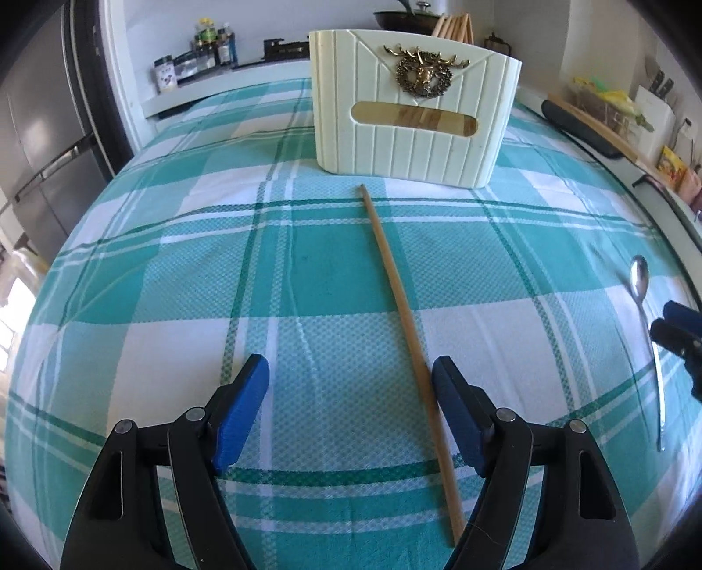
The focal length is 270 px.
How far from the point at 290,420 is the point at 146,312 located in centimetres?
11.3

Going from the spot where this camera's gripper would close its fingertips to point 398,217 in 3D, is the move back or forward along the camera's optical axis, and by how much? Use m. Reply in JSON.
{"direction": "forward", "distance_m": 0.051}

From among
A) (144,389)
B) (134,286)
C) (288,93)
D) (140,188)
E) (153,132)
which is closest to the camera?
(144,389)

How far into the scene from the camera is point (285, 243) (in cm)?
16.7

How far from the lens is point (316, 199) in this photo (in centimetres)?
19.3

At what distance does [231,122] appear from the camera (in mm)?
330

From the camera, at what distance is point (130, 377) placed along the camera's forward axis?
11.0cm

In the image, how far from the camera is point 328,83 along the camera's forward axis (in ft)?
0.496

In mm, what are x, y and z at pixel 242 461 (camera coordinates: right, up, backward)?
(-45, -73, -92)

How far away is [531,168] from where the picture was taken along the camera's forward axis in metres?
0.252

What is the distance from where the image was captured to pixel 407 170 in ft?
0.665

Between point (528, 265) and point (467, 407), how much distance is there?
0.131 metres

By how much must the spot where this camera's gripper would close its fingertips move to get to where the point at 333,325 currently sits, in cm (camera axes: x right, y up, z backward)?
(-0.7, 1.8, -0.2)

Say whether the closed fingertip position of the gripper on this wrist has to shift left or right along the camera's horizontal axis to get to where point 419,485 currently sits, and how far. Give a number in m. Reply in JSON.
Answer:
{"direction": "right", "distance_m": 0.029}

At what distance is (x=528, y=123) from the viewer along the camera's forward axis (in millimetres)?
391

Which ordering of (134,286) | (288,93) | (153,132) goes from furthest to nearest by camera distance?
1. (153,132)
2. (288,93)
3. (134,286)

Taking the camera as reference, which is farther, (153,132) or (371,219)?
(153,132)

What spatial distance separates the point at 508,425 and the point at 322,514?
78 mm

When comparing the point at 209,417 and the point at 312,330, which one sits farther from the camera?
the point at 312,330

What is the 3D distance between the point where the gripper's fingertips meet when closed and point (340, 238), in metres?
0.077

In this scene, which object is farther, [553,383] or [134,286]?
[134,286]

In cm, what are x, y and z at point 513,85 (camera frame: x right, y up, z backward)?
(12.1, 15.0, -12.7)

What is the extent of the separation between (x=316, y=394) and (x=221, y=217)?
148mm

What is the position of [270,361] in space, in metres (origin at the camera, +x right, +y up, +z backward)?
(-0.037, -0.033, -0.121)

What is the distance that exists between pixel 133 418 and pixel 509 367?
0.198 m

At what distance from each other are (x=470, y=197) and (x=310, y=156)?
153 mm

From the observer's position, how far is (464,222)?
182 mm
